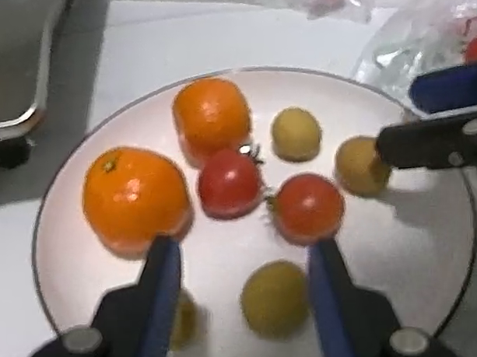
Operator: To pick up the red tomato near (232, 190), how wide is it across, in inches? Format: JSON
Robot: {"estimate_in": 1.0}
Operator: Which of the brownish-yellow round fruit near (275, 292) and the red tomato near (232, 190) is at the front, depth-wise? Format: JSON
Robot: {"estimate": "brownish-yellow round fruit"}
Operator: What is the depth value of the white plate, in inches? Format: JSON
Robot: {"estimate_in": 7.2}
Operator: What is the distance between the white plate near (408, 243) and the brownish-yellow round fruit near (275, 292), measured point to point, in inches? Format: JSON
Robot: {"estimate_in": 2.6}
